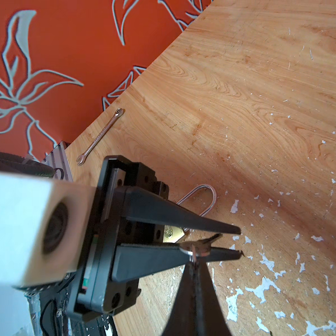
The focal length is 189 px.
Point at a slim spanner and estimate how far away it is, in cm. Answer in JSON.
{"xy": [101, 135], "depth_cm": 49.8}
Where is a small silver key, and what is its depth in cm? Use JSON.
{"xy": [201, 246], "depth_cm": 12.0}
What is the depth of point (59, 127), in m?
0.57
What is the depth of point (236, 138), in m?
0.32
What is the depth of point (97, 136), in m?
0.50
